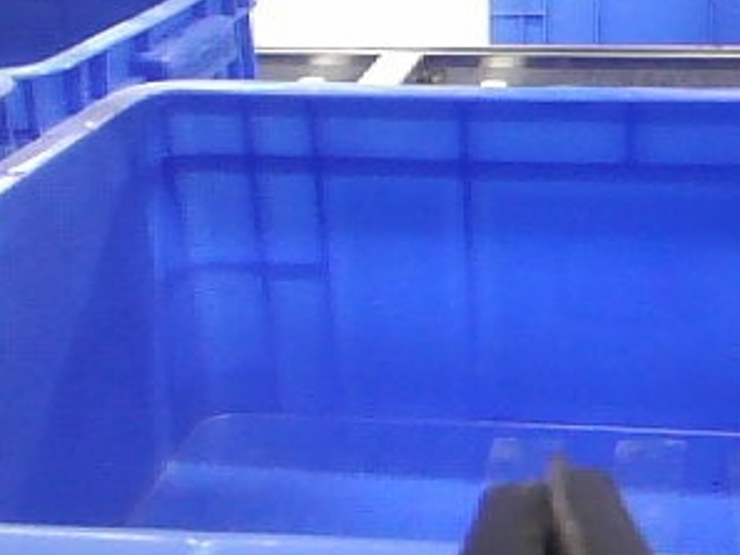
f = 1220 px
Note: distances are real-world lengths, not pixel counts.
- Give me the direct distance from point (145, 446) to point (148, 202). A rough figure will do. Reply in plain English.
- Straight line: 10 cm.
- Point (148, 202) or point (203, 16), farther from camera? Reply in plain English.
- Point (203, 16) is further.
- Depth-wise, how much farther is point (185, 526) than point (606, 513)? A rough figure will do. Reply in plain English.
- My estimate is 41 cm.
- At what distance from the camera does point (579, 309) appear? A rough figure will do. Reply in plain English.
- Somewhere near 53 cm.
